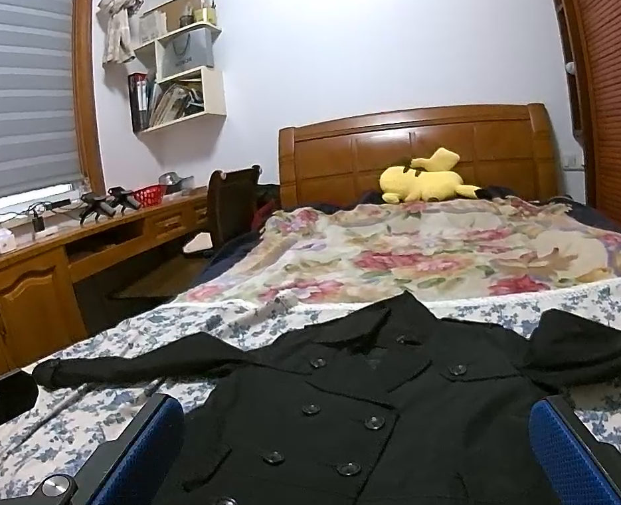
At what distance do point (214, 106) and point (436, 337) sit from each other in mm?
1868

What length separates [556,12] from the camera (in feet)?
5.169

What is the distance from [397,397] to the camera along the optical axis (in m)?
0.481

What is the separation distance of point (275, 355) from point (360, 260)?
613 millimetres

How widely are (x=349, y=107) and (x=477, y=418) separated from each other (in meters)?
1.864

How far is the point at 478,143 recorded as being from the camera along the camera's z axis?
1789mm

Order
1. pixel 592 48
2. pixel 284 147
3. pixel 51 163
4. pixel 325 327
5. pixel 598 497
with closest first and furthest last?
pixel 598 497, pixel 325 327, pixel 592 48, pixel 51 163, pixel 284 147

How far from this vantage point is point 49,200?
1643 millimetres

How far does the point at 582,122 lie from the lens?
1.381 metres

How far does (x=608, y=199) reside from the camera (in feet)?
4.214

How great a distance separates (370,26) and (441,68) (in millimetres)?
412

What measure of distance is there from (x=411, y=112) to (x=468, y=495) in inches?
73.31

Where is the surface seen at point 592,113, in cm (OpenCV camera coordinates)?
(109.9, -59.0, 134.5)

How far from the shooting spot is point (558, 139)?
172.6cm

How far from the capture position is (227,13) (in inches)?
81.50

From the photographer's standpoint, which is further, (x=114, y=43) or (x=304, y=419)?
(x=114, y=43)

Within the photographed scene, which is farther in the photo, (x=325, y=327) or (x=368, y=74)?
(x=368, y=74)

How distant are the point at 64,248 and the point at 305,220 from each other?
0.966 meters

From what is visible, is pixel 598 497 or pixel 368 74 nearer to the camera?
pixel 598 497

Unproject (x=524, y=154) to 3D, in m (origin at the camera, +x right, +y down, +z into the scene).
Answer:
(0.965, -0.471, 1.728)

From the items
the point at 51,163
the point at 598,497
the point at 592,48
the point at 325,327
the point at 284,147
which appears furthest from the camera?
the point at 284,147

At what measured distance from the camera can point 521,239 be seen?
1.150 metres

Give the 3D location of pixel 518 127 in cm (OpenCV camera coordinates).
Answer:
(94.5, -60.5, 173.5)
